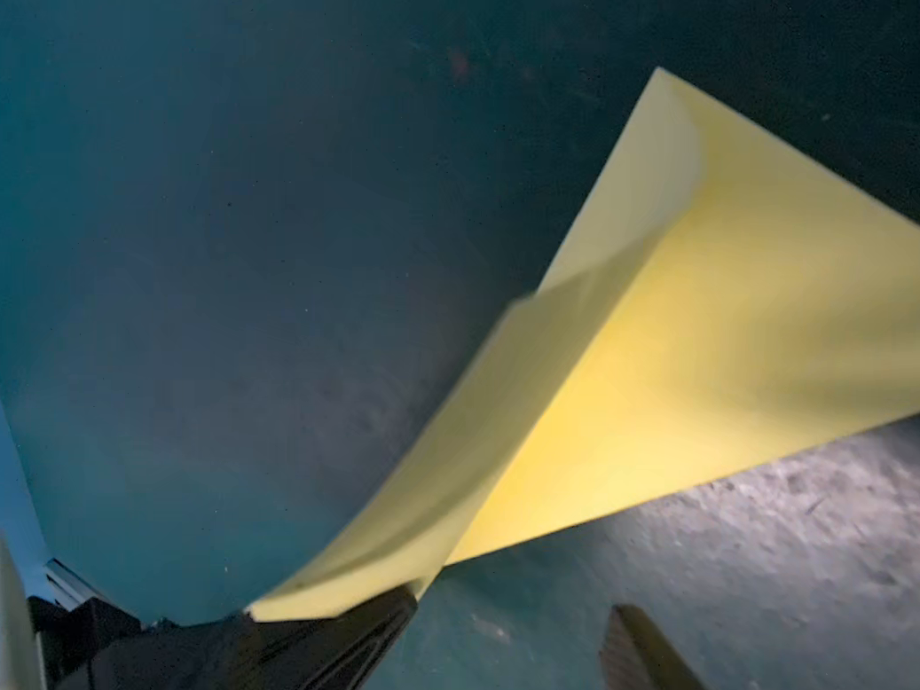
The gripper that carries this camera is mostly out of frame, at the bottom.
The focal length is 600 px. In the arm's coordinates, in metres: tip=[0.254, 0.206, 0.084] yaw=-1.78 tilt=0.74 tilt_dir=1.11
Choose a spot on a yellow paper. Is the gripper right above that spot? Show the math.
Yellow paper: at (749, 316)
Spot straight below the gripper: (597, 457)
Error right in the image ≈ 0.027 m
Error up in the image ≈ 0.041 m
Image right, in the arm's axes = (cos(yaw), sin(yaw)) = (cos(-1.78), sin(-1.78)) = (-0.208, -0.978)
Image up, in the arm's axes = (-sin(yaw), cos(yaw)) = (0.978, -0.208)
Move = error right * image right + error up * image up = 0.027 * (-0.208, -0.978) + 0.041 * (0.978, -0.208) = (0.034, -0.035) m
Goal = tip + move = (0.254, 0.206) + (0.034, -0.035) = (0.288, 0.171) m
Length of the move = sqrt(0.034^2 + (-0.035)^2) = 0.049 m
Lined up (within 0.02 m)? 0.049 >= 0.02, so no
